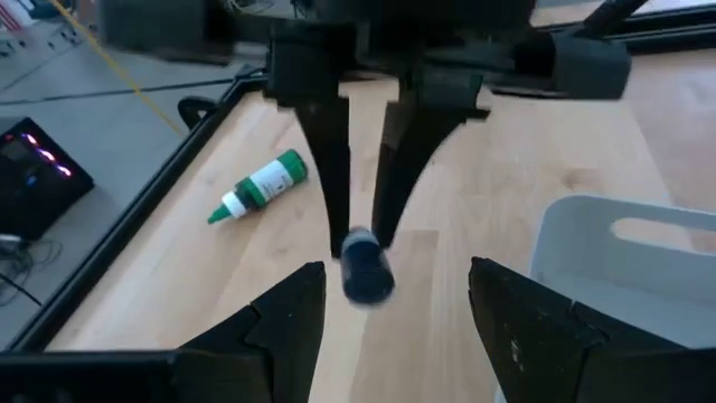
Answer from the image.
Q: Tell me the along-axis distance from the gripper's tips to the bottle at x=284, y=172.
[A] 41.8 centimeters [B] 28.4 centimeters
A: [B] 28.4 centimeters
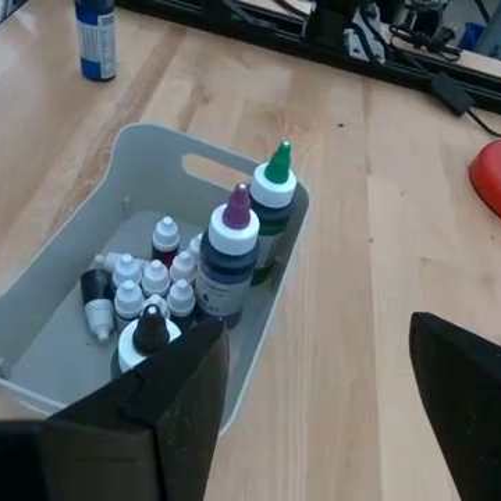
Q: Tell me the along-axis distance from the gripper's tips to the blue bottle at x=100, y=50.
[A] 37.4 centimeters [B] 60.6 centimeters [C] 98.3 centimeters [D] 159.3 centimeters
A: [A] 37.4 centimeters
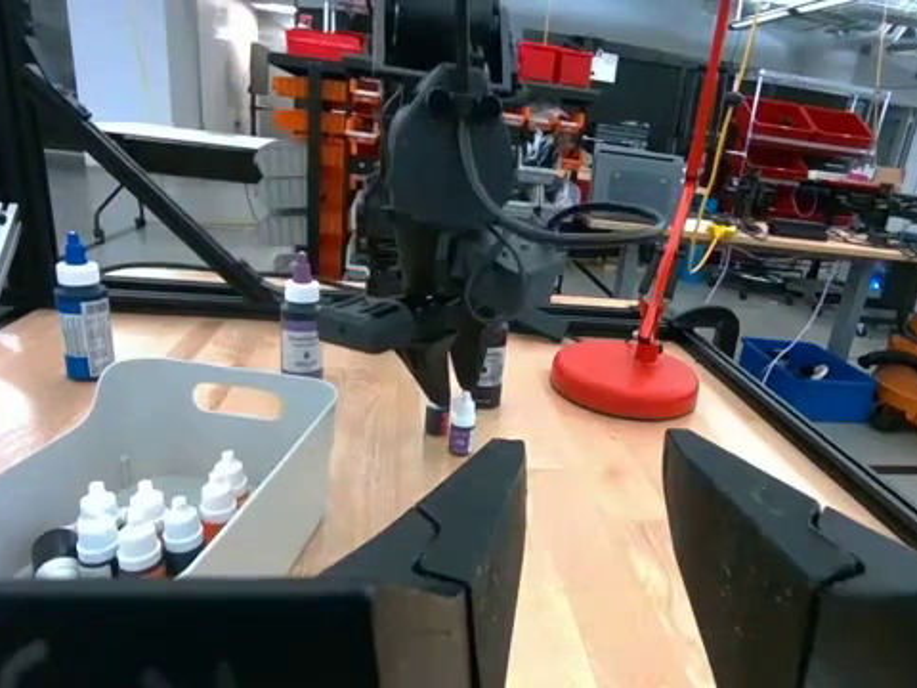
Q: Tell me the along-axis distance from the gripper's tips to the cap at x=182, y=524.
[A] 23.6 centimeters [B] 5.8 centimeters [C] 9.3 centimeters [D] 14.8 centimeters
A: [D] 14.8 centimeters
